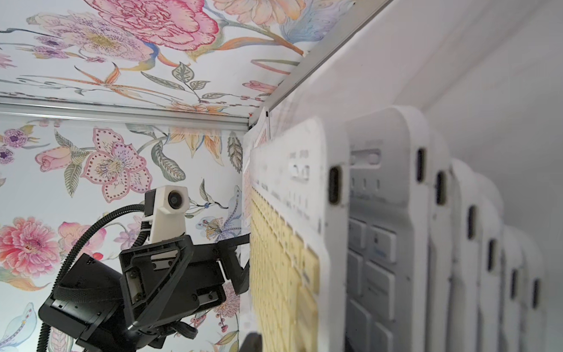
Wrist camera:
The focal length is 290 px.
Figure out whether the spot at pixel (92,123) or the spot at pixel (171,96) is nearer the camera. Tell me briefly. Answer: The spot at pixel (171,96) is nearer the lens.
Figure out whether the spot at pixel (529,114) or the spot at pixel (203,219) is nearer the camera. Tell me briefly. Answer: The spot at pixel (529,114) is nearer the lens.
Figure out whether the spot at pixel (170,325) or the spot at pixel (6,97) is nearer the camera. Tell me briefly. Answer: The spot at pixel (170,325) is nearer the lens.
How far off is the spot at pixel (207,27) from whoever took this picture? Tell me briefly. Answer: Approximately 32.3 centimeters.
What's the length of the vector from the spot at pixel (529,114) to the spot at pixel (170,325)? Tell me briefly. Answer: That's roughly 34.2 centimeters.
